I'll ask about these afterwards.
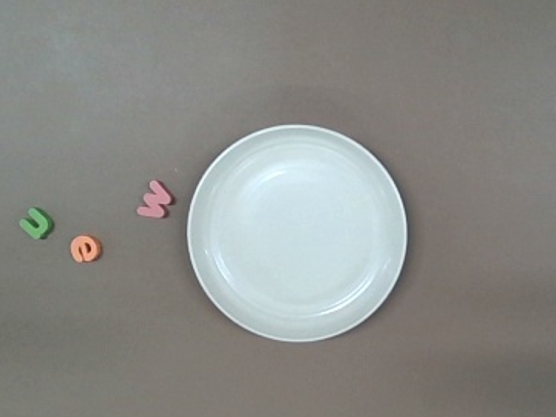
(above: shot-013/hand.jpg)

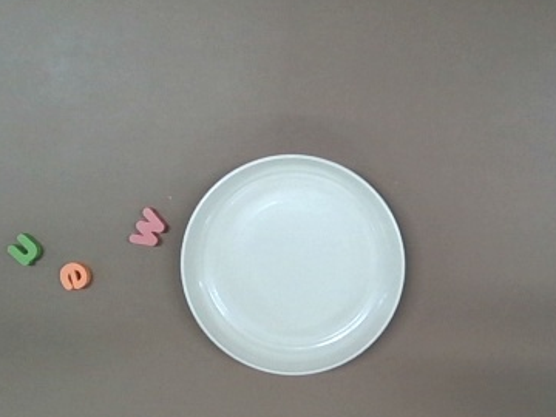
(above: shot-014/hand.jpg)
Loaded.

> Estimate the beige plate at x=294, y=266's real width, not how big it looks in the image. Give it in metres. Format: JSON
{"estimate_m": 0.202}
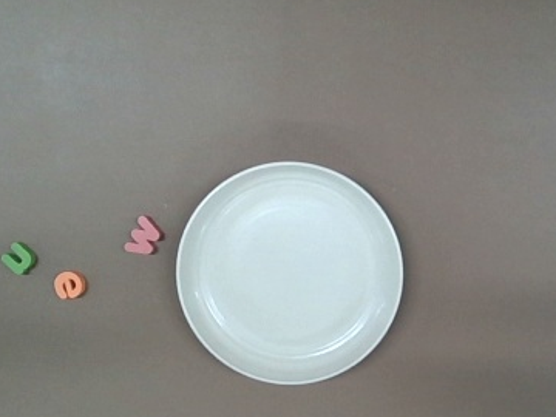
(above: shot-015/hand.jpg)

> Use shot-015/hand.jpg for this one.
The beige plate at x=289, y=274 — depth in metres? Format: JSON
{"estimate_m": 0.544}
